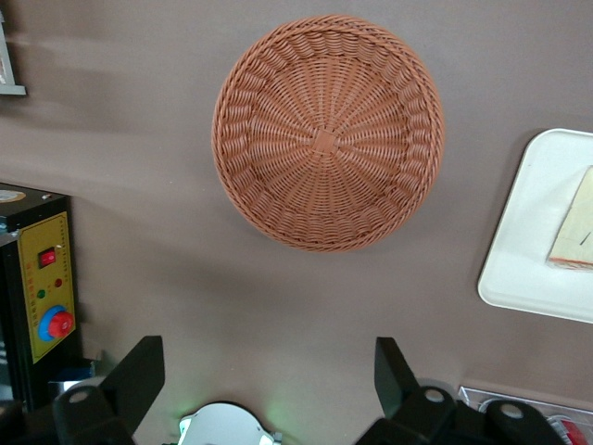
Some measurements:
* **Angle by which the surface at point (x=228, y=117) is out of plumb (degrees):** 32°
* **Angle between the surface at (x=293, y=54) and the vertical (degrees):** 35°
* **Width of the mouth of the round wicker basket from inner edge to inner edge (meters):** 0.27 meters
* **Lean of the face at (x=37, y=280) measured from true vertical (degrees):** 3°
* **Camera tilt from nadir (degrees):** 20°
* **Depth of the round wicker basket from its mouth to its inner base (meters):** 0.05 meters
